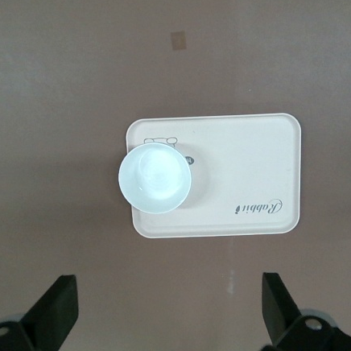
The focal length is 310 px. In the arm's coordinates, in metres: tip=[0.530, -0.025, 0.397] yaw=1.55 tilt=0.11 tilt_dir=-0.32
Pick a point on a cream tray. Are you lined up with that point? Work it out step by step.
Cream tray: at (253, 167)
Where the gripper would land: (192, 153)
Gap right in the image ≈ 0.109 m
Gap up in the image ≈ -0.027 m
Image right, in the arm's axes = (cos(yaw), sin(yaw)) = (cos(1.55), sin(1.55)) = (0.021, 1.000)
Image up, in the arm's axes = (-sin(yaw), cos(yaw)) = (-1.000, 0.021)
Move = gap right × image right + gap up × image up = 0.109 × (0.021, 1.000) + (-0.027) × (-1.000, 0.021) = (0.029, 0.108) m
New position = tip + move = (0.530, -0.025) + (0.029, 0.108) = (0.559, 0.083) m
Distance to move = √(0.029² + 0.108²) = 0.112 m
Lined up (within 0.02 m)? 0.112 ≥ 0.02, so no
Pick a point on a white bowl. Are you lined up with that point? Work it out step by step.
White bowl: at (155, 177)
Where the gripper would land: (192, 153)
Gap right in the image ≈ -0.066 m
Gap up in the image ≈ -0.040 m
Image right, in the arm's axes = (cos(yaw), sin(yaw)) = (cos(1.55), sin(1.55)) = (0.021, 1.000)
Image up, in the arm's axes = (-sin(yaw), cos(yaw)) = (-1.000, 0.021)
Move = gap right × image right + gap up × image up = -0.066 × (0.021, 1.000) + (-0.040) × (-1.000, 0.021) = (0.039, -0.067) m
New position = tip + move = (0.530, -0.025) + (0.039, -0.067) = (0.569, -0.092) m
Distance to move = √(0.039² + (-0.067)²) = 0.078 m
Lined up (within 0.02 m)? 0.078 ≥ 0.02, so no
